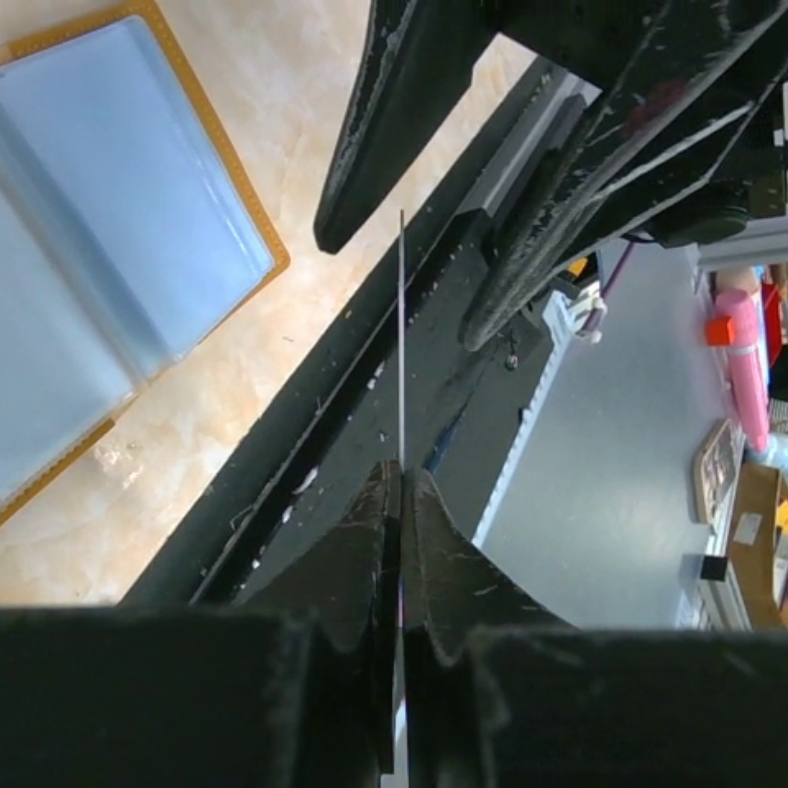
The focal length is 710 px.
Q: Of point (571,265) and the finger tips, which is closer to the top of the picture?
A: Point (571,265).
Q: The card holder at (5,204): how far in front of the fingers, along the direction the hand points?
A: 80mm.
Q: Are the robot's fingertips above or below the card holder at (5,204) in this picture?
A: Below.
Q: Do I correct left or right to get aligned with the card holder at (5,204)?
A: Left.
